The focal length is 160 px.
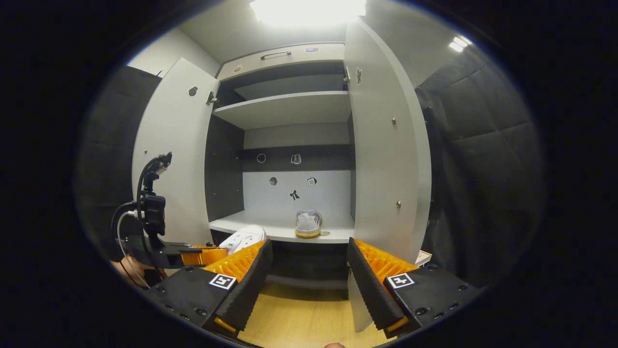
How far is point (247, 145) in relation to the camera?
0.668 m

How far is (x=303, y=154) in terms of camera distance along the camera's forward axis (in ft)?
2.107

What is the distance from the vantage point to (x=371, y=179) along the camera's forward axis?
0.230 m

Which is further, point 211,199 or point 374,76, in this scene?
point 211,199

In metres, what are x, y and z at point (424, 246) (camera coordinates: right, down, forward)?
(0.821, 0.561, 0.771)

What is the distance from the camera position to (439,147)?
0.722m

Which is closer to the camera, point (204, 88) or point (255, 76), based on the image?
point (204, 88)

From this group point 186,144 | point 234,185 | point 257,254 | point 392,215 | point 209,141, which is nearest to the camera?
point 257,254

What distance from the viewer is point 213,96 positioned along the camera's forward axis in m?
0.390

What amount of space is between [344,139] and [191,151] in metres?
0.567

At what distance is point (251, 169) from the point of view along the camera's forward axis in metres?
0.666

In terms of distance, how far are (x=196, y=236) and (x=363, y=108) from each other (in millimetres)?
563

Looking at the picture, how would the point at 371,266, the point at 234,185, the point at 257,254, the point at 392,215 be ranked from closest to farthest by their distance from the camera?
the point at 371,266 → the point at 257,254 → the point at 392,215 → the point at 234,185

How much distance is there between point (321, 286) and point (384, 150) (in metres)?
0.446

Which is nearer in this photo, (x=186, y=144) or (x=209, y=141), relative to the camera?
(x=186, y=144)

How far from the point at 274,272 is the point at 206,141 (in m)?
0.545

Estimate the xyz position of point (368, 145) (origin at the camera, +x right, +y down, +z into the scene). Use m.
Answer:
(0.097, -0.061, 0.241)

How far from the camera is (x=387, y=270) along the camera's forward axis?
0.080m

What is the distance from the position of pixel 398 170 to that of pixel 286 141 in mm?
574

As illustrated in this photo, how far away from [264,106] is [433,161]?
1.059 m

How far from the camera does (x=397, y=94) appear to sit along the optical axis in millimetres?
112

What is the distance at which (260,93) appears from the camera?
0.561 metres

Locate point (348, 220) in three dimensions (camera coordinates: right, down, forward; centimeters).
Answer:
(14.0, 17.3, 52.5)
